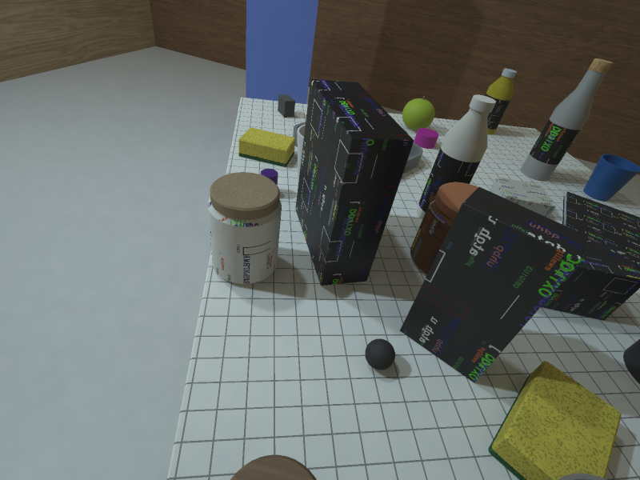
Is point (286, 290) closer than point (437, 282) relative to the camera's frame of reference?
No

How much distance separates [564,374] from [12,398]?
1123 mm

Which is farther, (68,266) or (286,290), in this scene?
(68,266)

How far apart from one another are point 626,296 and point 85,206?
164.0 cm

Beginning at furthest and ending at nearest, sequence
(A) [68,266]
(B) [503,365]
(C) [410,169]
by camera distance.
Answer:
(A) [68,266] → (C) [410,169] → (B) [503,365]

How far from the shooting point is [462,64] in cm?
245.7

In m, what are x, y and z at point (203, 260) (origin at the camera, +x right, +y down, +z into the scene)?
(-0.421, 0.074, 1.263)

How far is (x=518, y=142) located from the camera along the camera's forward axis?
0.904 metres

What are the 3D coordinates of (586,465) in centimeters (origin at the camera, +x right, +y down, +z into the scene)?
(21.3, 18.1, 28.0)

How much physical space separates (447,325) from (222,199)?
0.842 ft

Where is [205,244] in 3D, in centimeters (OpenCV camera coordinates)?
(-43.6, 1.7, 132.7)

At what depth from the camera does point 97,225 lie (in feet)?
4.338

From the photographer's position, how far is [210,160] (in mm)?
1797

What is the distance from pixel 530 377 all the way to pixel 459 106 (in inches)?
104.82

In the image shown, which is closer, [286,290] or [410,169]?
[286,290]

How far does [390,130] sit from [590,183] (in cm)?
62.5

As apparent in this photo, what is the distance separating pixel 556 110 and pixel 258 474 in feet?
2.618

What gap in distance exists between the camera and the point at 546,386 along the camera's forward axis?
1.080 feet

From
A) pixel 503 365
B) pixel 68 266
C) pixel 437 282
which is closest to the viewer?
pixel 437 282

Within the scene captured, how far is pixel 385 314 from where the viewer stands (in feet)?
1.350

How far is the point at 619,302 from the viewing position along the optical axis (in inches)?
16.94

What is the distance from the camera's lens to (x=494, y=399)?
0.348 meters

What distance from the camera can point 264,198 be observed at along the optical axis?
36.0 cm
